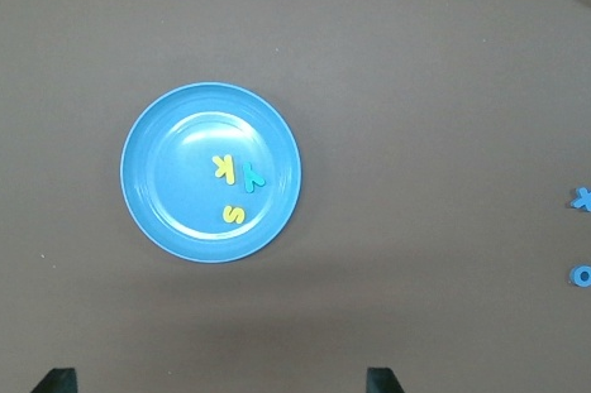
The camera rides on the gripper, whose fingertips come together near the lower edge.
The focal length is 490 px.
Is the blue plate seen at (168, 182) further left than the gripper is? Yep
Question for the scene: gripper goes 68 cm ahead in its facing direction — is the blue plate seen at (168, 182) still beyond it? Nope
